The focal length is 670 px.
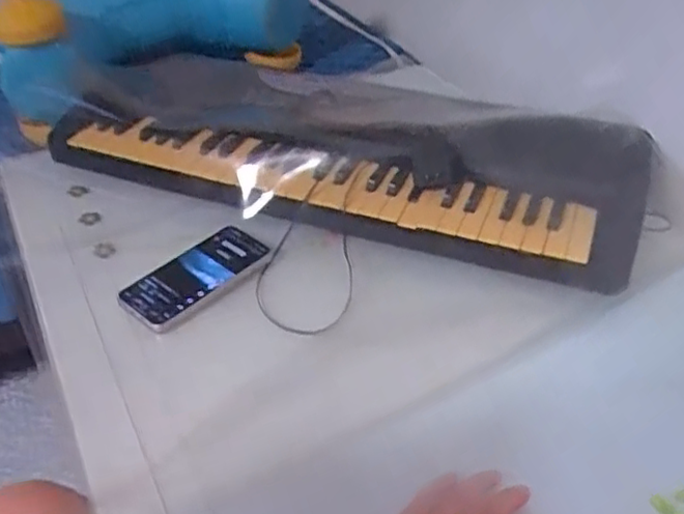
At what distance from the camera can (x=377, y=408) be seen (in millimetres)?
595

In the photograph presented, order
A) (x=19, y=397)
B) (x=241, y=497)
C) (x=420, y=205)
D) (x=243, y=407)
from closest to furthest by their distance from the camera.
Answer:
(x=241, y=497)
(x=243, y=407)
(x=420, y=205)
(x=19, y=397)

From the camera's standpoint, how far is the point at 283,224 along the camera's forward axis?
31.57 inches

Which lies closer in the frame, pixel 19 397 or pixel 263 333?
pixel 263 333

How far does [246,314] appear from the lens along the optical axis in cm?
69.5

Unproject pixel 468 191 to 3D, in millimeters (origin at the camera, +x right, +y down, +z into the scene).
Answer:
(149, -77, 789)

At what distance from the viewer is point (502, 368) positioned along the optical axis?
0.626 metres

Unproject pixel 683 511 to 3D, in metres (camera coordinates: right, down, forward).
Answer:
(0.269, 0.201, 0.530)

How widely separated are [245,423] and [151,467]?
0.274 ft

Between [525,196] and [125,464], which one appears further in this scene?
[525,196]

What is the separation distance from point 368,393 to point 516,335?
0.157m

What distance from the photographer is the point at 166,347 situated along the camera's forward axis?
66.9 centimetres

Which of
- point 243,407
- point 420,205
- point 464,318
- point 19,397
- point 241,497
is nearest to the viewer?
point 241,497

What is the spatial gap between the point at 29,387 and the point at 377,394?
85.7 centimetres

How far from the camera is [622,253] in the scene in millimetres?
701

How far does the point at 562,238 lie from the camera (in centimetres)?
71.8

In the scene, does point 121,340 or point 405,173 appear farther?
point 405,173

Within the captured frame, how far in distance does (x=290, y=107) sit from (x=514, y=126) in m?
0.297

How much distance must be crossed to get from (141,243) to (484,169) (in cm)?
42.2

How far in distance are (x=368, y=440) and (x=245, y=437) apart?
104mm

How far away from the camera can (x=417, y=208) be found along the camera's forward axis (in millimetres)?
785

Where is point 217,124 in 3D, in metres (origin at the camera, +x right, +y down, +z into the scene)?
(-0.161, -0.170, 0.868)

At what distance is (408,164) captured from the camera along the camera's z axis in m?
0.809
